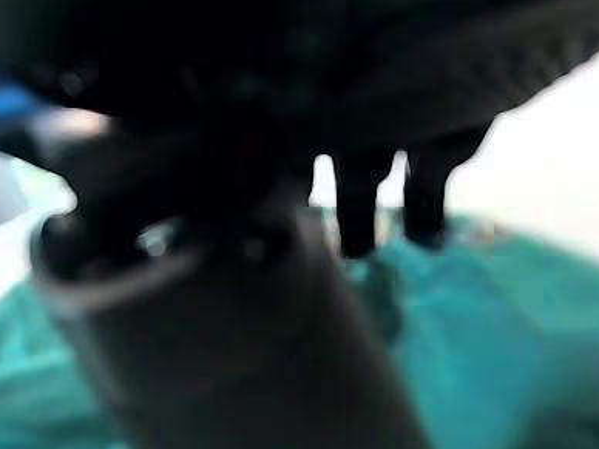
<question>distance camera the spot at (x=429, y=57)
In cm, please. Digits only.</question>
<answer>6.0</answer>
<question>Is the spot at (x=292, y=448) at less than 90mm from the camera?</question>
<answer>yes</answer>
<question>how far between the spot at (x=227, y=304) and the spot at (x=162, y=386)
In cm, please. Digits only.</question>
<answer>1.4</answer>
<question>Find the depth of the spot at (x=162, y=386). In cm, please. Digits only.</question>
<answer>5.8</answer>
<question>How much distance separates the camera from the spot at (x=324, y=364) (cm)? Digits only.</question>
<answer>6.2</answer>
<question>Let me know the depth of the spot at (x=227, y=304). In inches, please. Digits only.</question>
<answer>2.3</answer>
